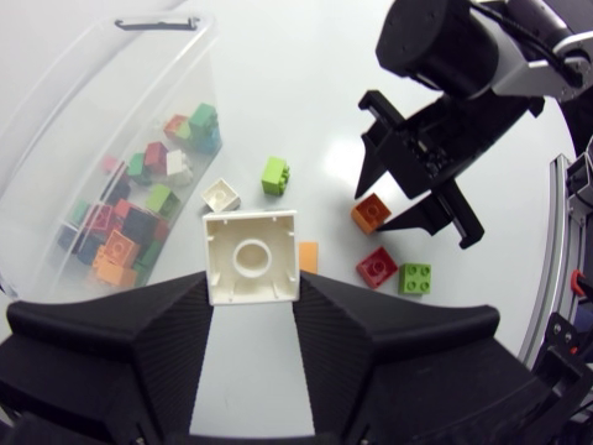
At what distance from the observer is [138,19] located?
0.208 meters

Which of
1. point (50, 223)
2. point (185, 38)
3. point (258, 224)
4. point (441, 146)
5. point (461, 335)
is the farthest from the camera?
point (50, 223)

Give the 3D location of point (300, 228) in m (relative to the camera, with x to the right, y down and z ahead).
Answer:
(0.005, 0.006, 0.310)

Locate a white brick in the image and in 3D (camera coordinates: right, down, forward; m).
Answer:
[252, 255], at (-0.015, 0.012, 0.097)

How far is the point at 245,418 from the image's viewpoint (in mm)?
242

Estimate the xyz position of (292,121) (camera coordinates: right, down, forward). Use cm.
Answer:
(-0.3, -13.4, 35.7)

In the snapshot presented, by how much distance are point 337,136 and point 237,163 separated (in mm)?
134

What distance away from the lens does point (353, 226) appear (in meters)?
0.311

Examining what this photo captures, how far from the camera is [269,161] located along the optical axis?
0.990 feet

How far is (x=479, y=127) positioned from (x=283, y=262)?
16.7 cm

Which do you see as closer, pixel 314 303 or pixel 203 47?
pixel 314 303

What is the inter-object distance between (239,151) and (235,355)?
243 mm

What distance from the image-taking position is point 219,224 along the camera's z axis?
0.093m

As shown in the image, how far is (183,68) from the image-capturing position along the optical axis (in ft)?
0.574

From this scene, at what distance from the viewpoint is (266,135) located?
0.350m

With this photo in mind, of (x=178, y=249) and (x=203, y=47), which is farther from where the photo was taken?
(x=178, y=249)

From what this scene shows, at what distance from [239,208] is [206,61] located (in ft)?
0.544

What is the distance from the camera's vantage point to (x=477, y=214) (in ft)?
1.038

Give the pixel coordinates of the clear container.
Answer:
(27, 158)
